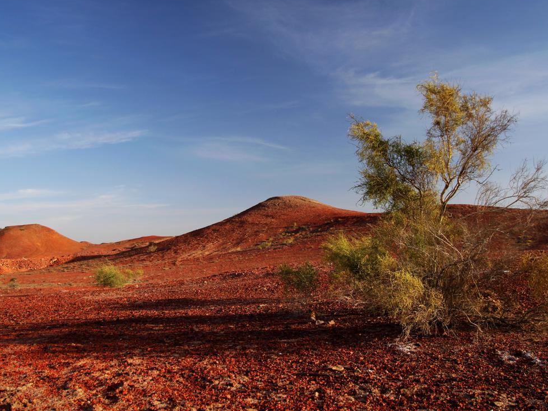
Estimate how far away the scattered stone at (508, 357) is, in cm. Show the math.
Edges: (496, 351), (517, 362)
Real span ≈ 36.9 cm
Span in the image = √((517 - 496)² + (362 - 351)²) = 24 px
Focal length ≈ 390 px
Depth = focal length × real span / span in the image = 390 × 36.9 / 24 = 599.6 cm
